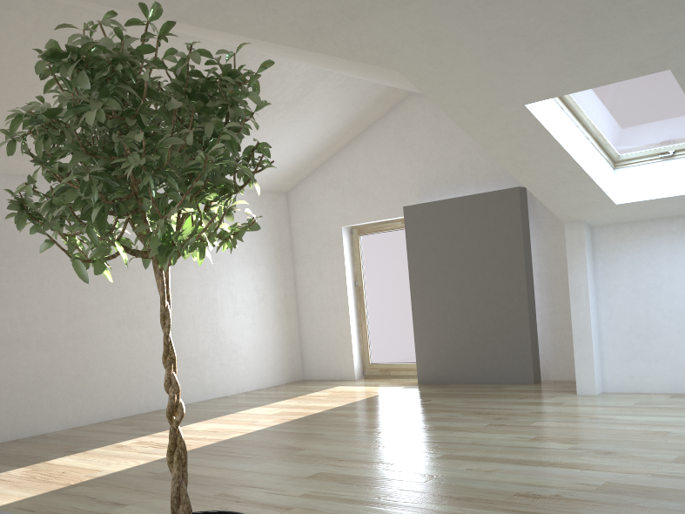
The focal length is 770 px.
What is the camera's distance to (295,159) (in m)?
10.6

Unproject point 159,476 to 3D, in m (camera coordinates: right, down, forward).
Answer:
(-1.33, 1.60, 5.53)

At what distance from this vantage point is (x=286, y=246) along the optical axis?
449 inches

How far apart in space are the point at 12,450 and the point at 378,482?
423 cm

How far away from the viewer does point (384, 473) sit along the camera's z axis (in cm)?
501

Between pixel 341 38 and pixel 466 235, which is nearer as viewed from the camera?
pixel 341 38

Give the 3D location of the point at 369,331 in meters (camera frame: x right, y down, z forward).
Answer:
(0.38, 1.05, 10.85)

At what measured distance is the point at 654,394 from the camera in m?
7.22

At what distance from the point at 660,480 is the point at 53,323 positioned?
6.54 meters

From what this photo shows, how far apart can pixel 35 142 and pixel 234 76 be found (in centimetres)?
56

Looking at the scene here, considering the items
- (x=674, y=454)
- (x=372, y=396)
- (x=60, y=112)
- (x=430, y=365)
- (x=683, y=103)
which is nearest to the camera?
(x=60, y=112)

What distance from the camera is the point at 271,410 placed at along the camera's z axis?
8.44 metres

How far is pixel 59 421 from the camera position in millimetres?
8376

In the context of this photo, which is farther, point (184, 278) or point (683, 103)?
point (184, 278)

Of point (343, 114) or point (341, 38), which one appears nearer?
point (341, 38)

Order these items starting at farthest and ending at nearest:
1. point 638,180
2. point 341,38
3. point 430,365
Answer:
1. point 430,365
2. point 638,180
3. point 341,38

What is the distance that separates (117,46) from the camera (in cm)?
208

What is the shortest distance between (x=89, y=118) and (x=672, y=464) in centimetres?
407

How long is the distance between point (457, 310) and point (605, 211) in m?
2.52

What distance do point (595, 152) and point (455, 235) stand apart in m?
2.69

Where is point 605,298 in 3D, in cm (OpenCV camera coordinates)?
(260, 41, 760)

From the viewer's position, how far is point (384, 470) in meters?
5.11

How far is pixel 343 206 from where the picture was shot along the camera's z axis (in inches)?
427
